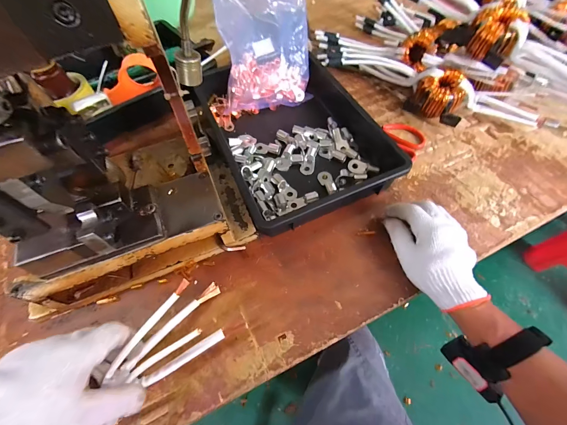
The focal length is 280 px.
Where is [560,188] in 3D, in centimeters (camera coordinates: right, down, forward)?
(44.8, -3.9, 44.6)

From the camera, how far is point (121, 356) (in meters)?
0.27

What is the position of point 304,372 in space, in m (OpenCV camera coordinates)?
(0.072, 0.557, 0.961)

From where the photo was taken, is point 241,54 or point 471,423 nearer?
point 241,54

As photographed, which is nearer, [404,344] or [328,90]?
[328,90]

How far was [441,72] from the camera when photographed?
19.59 inches

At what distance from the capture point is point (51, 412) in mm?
205

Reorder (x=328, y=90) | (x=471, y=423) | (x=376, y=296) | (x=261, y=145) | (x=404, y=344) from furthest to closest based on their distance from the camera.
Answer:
(x=404, y=344)
(x=471, y=423)
(x=328, y=90)
(x=261, y=145)
(x=376, y=296)

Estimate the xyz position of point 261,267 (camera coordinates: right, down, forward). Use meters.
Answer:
(-0.031, 0.078, 0.395)

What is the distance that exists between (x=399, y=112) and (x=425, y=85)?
0.06 meters

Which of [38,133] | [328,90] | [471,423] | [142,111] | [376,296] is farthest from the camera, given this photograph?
[471,423]

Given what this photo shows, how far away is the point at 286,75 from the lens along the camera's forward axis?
51.8 centimetres

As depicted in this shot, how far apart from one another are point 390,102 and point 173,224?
486mm

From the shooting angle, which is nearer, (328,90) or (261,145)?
(261,145)

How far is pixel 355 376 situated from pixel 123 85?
68.5 cm

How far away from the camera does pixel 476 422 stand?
32.44 inches

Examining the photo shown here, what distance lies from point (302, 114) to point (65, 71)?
457 mm

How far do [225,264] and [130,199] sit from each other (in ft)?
0.50

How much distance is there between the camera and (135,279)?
380 millimetres

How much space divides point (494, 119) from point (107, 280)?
72.1cm

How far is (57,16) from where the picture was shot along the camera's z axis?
0.483 feet

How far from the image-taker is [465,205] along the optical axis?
43.7cm

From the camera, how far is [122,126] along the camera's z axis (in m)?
0.63
